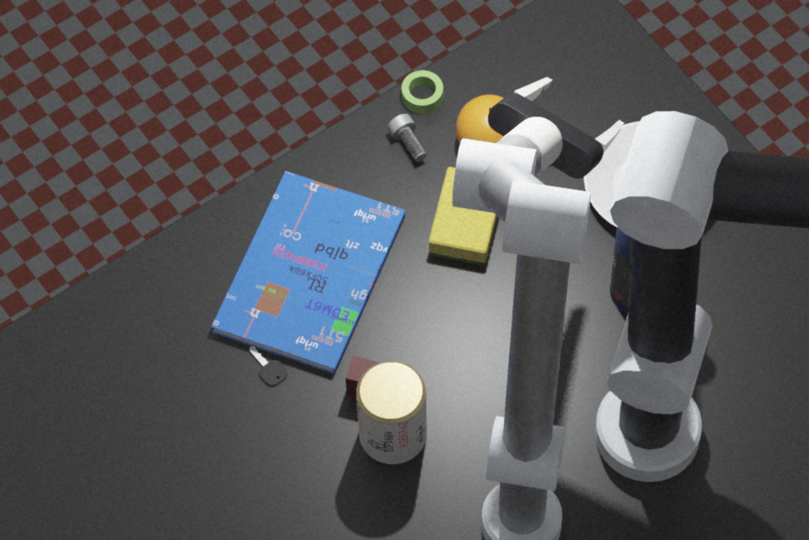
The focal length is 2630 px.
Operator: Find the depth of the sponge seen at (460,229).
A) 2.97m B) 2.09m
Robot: A
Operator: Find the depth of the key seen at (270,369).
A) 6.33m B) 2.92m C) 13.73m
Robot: B
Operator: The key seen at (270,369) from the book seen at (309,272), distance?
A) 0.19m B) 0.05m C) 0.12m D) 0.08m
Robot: C
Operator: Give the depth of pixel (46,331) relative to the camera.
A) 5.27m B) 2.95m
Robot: B
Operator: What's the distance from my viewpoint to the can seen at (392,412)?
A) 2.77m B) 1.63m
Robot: A
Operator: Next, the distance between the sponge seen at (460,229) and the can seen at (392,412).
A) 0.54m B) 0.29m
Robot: B
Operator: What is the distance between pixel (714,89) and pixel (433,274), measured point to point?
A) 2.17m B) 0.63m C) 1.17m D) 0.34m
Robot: C
